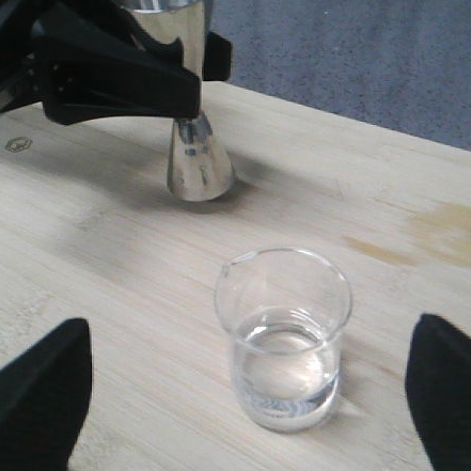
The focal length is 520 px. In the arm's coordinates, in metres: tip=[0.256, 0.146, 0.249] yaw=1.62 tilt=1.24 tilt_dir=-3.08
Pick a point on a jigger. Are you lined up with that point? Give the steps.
Jigger: at (203, 163)
Spot straight below the gripper: below the image
Gap right in the image ≈ -0.031 m
Gap up in the image ≈ 0.169 m
Image right, in the arm's axes = (cos(yaw), sin(yaw)) = (cos(1.62), sin(1.62)) = (-0.049, 0.999)
Image up, in the arm's axes = (-sin(yaw), cos(yaw)) = (-0.999, -0.049)
Move = gap right · image right + gap up · image up = -0.031 · (-0.049, 0.999) + 0.169 · (-0.999, -0.049) = (-0.167, -0.039) m
Goal = tip + move = (0.256, 0.146) + (-0.167, -0.039) = (0.089, 0.107) m
Distance to move = √((-0.167)² + (-0.039)²) = 0.171 m
Lined up (within 0.02 m)? 0.171 ≥ 0.02, so no
